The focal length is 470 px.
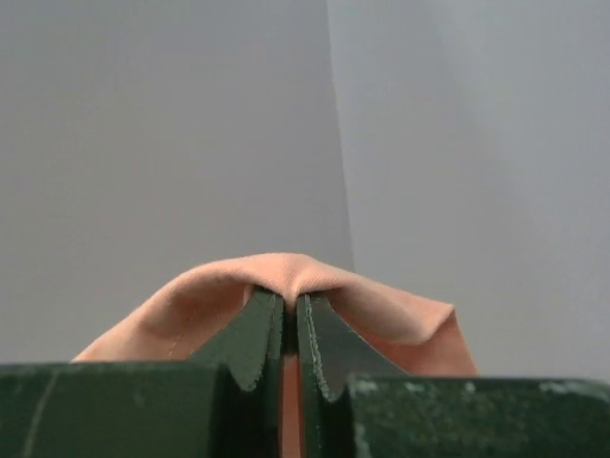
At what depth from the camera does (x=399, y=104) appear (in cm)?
60.2

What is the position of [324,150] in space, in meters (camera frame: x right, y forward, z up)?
(0.032, 0.777, 0.129)

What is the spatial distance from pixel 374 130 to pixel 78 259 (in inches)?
19.31

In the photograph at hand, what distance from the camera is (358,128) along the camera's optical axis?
2.397ft

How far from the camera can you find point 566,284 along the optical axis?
418mm

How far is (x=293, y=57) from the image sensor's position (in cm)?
70.5

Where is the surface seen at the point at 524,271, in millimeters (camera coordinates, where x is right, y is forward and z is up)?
(214, 459, -41)

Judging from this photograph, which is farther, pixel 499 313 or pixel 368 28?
pixel 368 28

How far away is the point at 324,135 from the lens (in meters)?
0.767

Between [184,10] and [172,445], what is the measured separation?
69.9cm

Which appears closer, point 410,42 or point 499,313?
point 499,313

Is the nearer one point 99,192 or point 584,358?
point 584,358

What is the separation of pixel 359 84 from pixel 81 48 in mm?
389

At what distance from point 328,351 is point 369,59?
24.69 inches

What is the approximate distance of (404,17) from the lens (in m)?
0.548

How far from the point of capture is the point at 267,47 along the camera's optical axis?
0.688 metres

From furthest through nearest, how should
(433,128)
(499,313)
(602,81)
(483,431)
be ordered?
(433,128)
(499,313)
(602,81)
(483,431)

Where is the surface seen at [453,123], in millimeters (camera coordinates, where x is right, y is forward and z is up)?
(161, 510, 115)

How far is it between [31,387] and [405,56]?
23.25 inches

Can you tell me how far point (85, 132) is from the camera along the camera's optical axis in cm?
65.1

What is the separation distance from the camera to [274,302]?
0.366 feet

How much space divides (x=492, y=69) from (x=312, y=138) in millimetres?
361

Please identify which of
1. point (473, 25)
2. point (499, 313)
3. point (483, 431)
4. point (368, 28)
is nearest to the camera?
point (483, 431)
